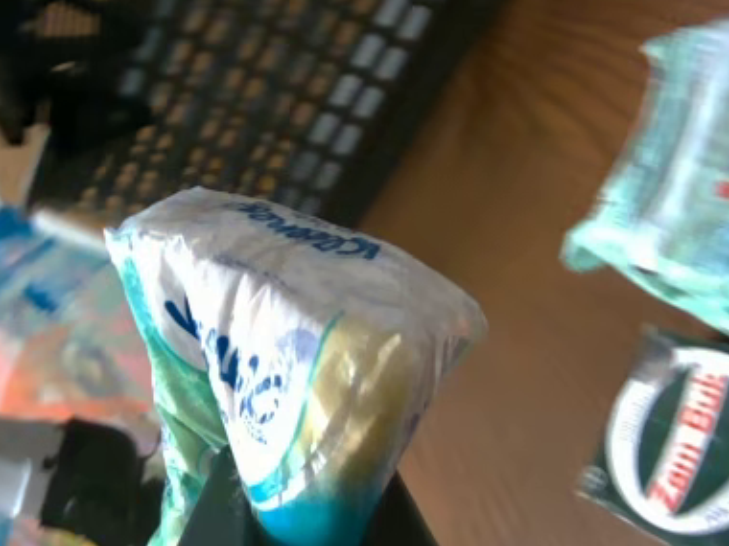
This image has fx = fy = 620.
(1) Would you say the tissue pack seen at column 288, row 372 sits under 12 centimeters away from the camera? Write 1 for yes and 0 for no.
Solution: 1
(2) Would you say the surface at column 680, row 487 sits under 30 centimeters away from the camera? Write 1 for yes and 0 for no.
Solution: 1
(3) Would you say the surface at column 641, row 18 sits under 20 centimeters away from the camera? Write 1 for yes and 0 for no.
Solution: 0
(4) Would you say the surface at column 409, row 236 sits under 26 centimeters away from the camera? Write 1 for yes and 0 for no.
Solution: 0
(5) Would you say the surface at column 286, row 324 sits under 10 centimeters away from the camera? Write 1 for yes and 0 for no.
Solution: 1
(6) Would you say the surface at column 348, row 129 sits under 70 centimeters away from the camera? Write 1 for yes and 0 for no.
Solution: 1
